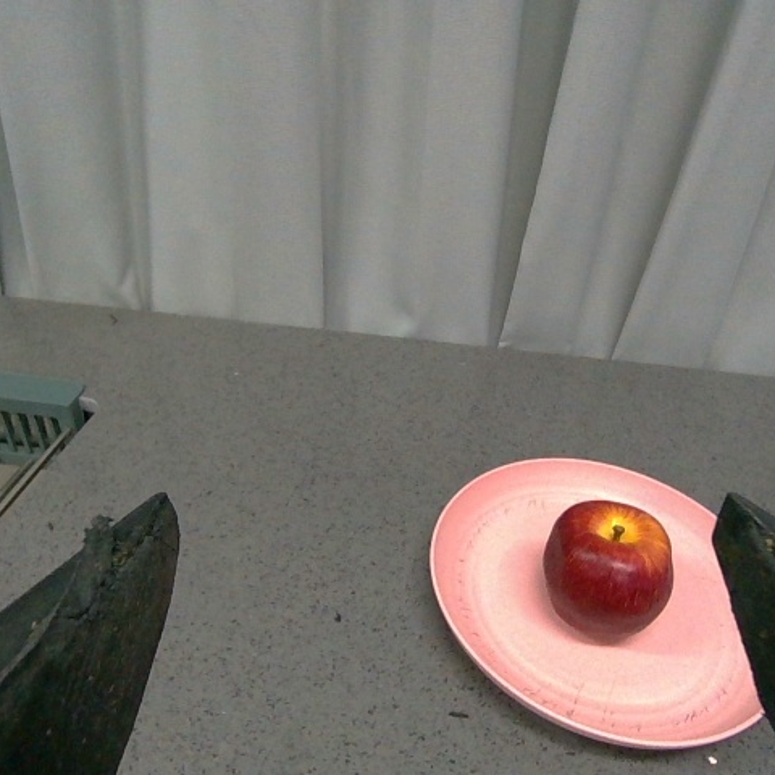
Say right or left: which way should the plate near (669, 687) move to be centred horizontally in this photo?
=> Left
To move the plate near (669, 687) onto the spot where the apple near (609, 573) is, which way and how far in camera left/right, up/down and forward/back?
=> Left: 1.6 inches, up: 2.8 inches, back: 0.5 inches
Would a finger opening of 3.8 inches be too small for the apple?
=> No
